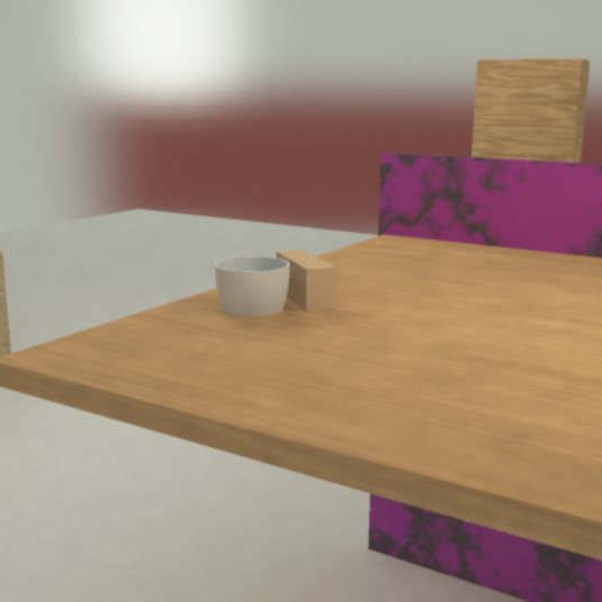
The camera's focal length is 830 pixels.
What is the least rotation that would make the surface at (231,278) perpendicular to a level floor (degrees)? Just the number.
2
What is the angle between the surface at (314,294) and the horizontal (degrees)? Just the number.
90
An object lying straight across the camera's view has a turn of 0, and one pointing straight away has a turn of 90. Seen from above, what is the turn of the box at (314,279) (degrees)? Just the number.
70
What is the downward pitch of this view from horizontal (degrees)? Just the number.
14
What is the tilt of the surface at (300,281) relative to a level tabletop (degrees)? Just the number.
90
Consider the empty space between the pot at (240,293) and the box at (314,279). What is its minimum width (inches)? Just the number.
0.6
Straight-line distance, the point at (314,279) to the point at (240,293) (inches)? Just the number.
4.3
